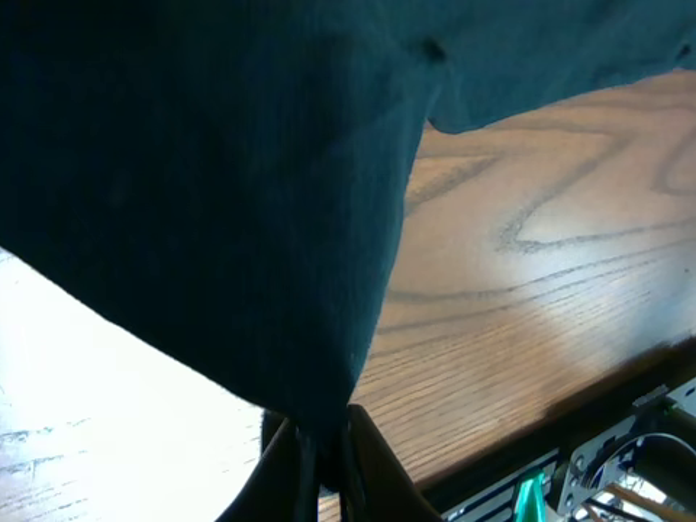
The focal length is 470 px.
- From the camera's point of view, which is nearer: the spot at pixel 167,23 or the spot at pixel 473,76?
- The spot at pixel 167,23
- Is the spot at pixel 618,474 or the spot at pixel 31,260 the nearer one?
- The spot at pixel 31,260
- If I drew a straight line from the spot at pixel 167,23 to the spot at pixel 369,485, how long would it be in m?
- 0.141 m
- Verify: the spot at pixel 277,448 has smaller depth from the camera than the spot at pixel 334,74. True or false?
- True
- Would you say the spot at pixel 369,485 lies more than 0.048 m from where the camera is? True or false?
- True
